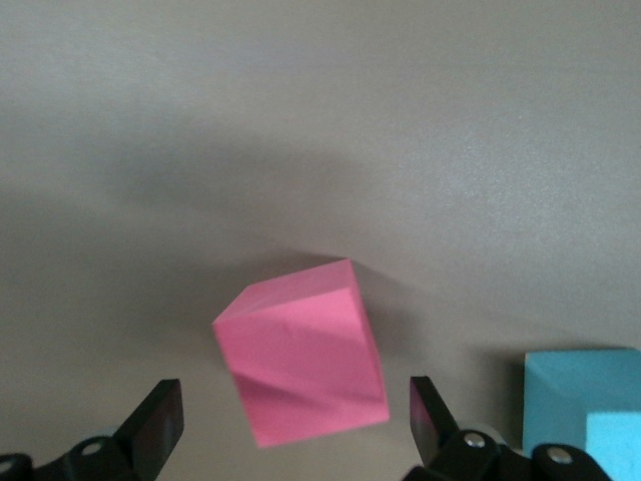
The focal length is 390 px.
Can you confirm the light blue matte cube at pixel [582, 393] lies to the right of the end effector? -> yes
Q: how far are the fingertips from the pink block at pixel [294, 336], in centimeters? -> 2.5
